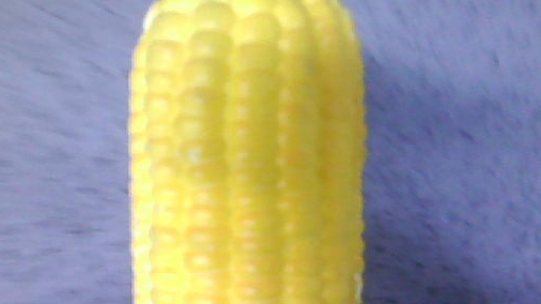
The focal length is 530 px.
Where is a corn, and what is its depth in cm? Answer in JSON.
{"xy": [248, 131], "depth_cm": 8.8}
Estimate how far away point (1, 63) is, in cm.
20.0
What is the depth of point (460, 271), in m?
0.204
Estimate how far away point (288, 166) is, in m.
0.090
